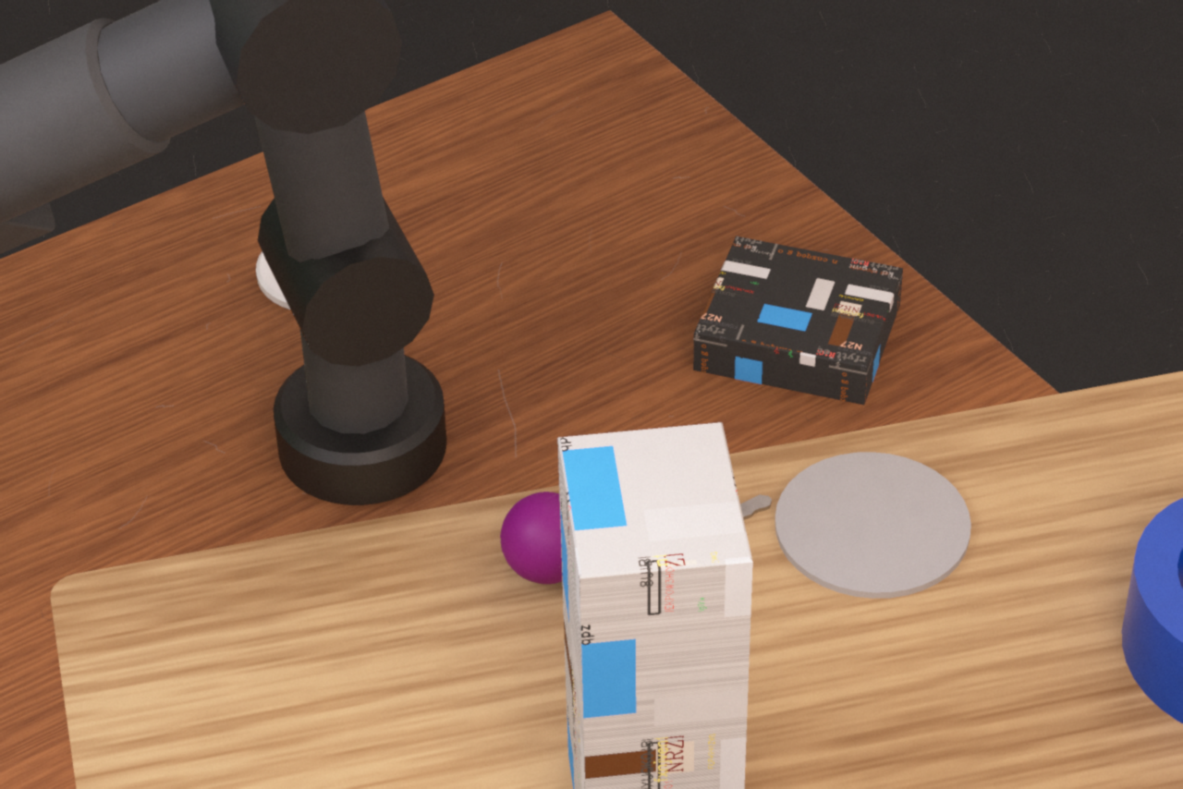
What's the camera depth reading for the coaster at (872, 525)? Approximately 1.3 meters
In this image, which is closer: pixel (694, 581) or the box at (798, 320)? Pixel (694, 581)
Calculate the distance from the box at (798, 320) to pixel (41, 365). Approximately 0.4 meters
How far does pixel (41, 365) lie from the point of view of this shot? Approximately 1.4 meters
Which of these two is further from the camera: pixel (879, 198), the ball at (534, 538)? Pixel (879, 198)
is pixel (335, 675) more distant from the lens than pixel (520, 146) No
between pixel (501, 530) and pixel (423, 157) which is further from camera Pixel (423, 157)
